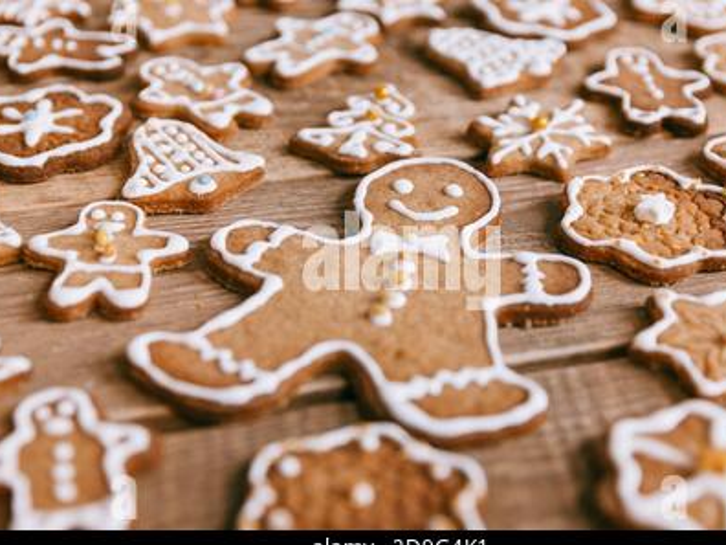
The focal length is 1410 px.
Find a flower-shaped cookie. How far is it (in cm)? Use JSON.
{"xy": [653, 224], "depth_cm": 38.8}
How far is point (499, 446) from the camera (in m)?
0.334
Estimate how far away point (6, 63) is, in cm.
44.2
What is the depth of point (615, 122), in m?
0.439
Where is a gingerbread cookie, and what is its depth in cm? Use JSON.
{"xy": [374, 312], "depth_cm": 35.4}
